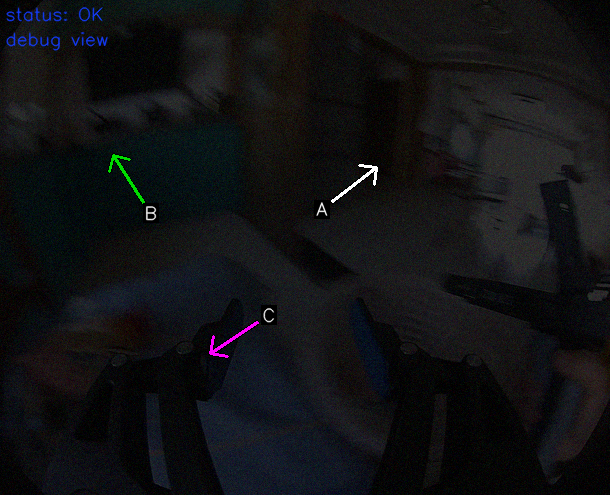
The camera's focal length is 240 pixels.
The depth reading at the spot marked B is 114.7 centimeters.
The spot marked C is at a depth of 7.4 centimeters.
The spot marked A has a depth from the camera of 449.1 centimeters.
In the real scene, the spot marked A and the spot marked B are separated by 455.0 centimeters, point to point.
